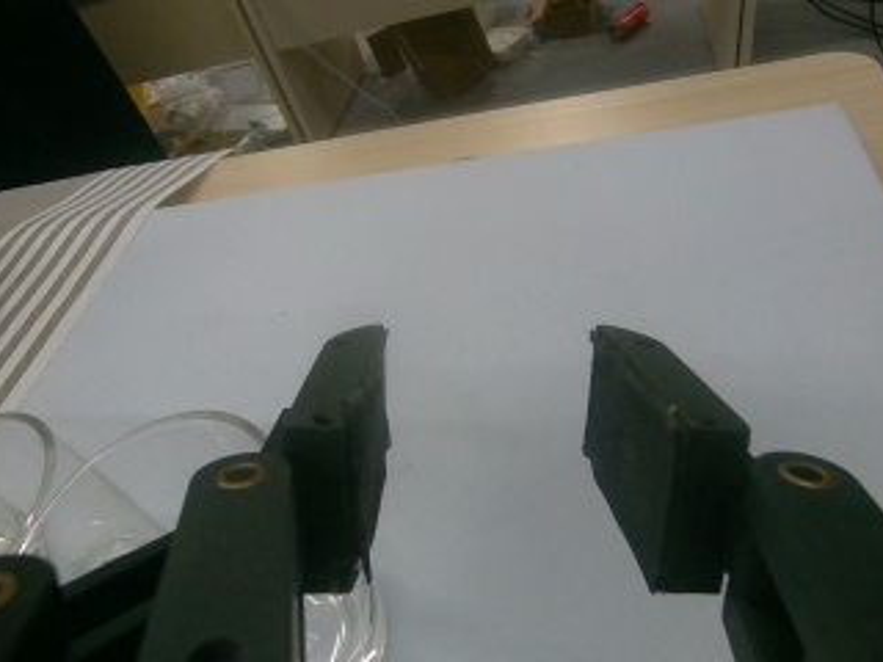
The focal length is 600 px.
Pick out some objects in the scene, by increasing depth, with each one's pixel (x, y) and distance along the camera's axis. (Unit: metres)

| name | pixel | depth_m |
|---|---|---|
| cardboard box | [451, 51] | 1.824 |
| clear plastic bag | [177, 114] | 2.273 |

